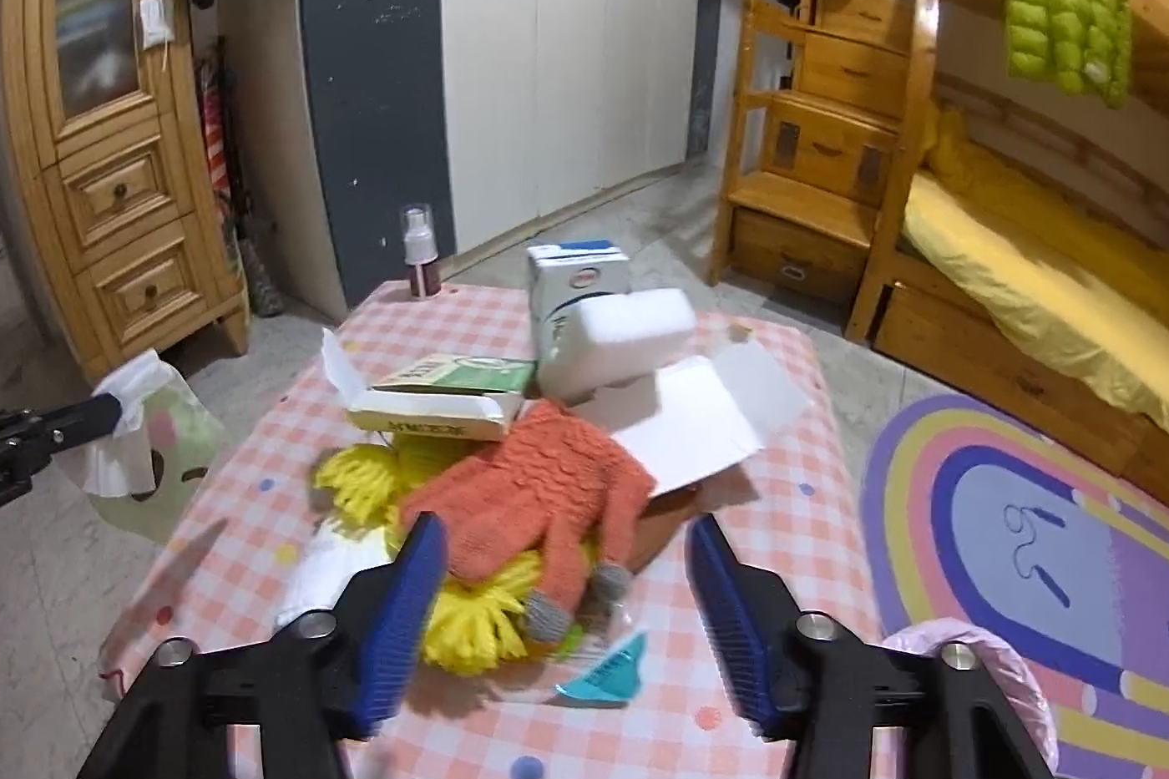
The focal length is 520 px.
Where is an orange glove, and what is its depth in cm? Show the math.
Pixel: (559, 476)
Edges: (479, 452), (620, 595)
Size in pixels = √((620 − 479)² + (595 − 452)²) = 201 px
Real size ≈ 9.9 cm
Distance from the camera = focal length × real size / size in pixels = 520 × 9.9 / 201 = 25.6 cm
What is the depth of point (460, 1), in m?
1.001
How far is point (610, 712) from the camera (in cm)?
21.4
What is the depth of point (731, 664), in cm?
7.7
